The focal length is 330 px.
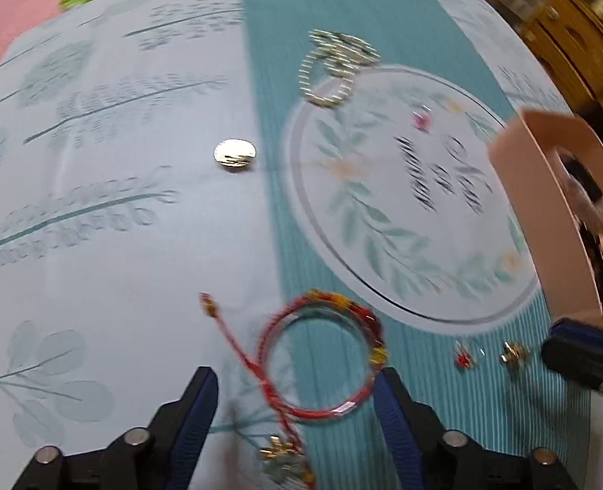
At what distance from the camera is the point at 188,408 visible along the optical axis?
3.39 inches

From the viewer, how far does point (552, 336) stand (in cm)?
11.0

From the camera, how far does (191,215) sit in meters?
0.170

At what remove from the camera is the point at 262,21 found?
9.19 inches

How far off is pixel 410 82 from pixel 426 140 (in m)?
0.061

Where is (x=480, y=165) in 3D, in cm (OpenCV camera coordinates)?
(13.0, -6.2, 20.7)

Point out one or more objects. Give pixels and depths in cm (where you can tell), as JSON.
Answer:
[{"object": "gold disc", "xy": [235, 153], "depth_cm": 18.3}, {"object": "pearl necklace", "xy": [330, 72]}, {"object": "patterned tablecloth", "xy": [109, 262], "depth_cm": 15.7}, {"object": "pink-stone ring", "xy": [422, 119]}, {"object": "red cord bracelet", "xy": [373, 335]}]

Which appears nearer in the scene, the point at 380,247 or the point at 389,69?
the point at 380,247

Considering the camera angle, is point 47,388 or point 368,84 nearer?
point 47,388

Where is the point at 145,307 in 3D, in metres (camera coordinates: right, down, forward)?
(-0.080, 0.030, 0.152)

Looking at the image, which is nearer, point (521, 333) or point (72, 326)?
point (72, 326)

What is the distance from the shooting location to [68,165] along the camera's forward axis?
17.4cm

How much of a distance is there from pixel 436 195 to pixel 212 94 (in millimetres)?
161

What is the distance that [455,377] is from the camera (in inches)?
6.20

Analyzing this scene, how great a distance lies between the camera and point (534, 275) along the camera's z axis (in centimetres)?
18.5

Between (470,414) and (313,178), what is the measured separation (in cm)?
16.5

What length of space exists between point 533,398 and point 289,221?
19.6 centimetres

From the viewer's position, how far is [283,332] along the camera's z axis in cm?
15.6
